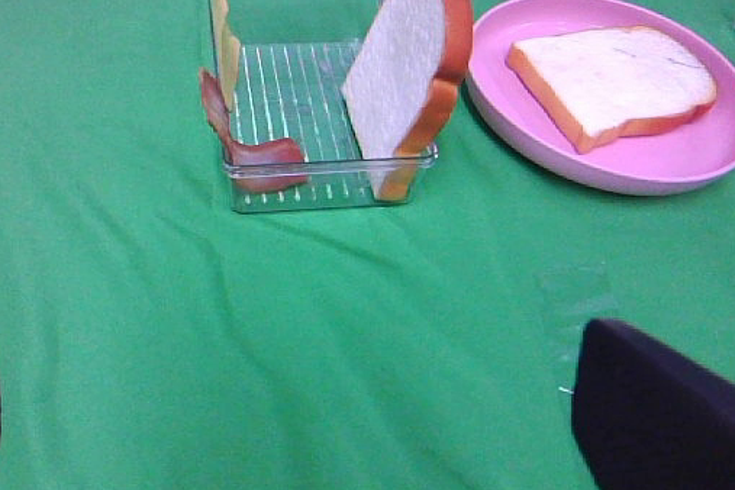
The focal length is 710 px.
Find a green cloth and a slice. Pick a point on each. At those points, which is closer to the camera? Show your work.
Green cloth: pixel (319, 384), depth ≈ 38.9 cm
Slice: pixel (609, 83), depth ≈ 52.3 cm
Depths: 38.9 < 52.3
Answer: green cloth
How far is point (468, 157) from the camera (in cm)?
51.0
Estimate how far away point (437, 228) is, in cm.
46.5
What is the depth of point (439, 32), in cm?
39.9
